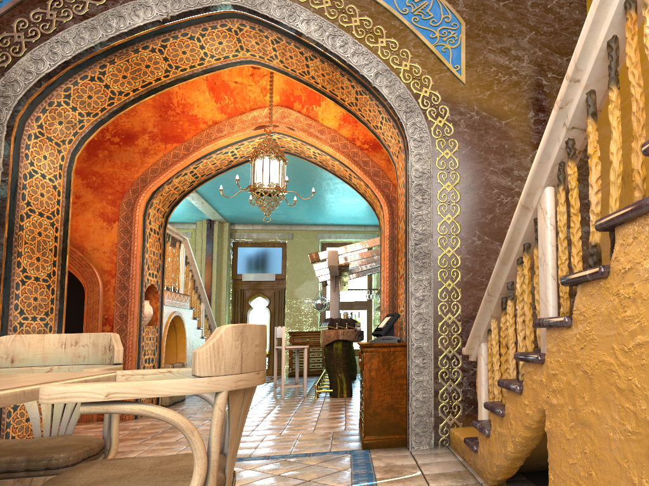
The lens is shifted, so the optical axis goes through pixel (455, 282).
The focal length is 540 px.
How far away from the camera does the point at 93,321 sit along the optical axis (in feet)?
25.3

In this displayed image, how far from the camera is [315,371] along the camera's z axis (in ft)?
49.9

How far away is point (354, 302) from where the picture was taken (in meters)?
16.3

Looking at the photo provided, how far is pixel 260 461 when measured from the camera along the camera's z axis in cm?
490

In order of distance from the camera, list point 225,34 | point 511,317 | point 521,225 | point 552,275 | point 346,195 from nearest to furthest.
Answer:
point 552,275 < point 521,225 < point 511,317 < point 225,34 < point 346,195

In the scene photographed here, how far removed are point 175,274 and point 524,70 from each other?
749cm

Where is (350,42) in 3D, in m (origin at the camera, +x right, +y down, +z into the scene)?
(-1.10, -2.43, 5.47)

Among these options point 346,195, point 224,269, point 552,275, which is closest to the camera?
point 552,275

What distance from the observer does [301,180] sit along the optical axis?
11.5 meters

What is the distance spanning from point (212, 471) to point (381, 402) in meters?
3.75

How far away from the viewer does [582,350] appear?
2.40 meters

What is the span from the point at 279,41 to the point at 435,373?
3.91 metres

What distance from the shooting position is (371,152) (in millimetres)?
8756

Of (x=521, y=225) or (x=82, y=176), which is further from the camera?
(x=82, y=176)

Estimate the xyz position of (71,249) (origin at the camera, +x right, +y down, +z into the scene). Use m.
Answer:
(-5.50, -0.46, 7.73)

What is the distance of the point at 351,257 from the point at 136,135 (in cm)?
435

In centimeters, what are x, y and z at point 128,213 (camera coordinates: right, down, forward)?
(-481, -100, 794)

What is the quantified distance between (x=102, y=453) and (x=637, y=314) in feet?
8.32

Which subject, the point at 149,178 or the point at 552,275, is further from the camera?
the point at 149,178

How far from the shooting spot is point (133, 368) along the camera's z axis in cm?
774

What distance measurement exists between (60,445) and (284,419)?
510 cm

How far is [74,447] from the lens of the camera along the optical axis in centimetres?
235
